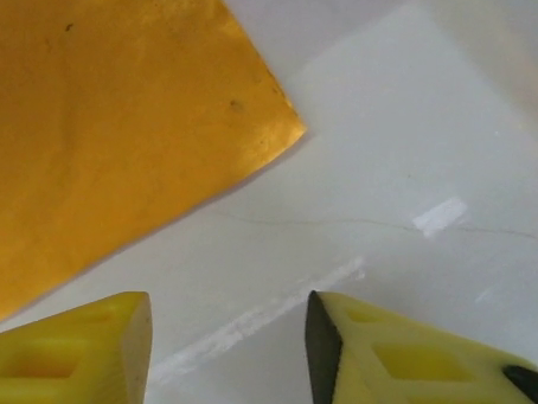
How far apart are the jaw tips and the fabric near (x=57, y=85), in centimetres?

Approximately 11.2cm.

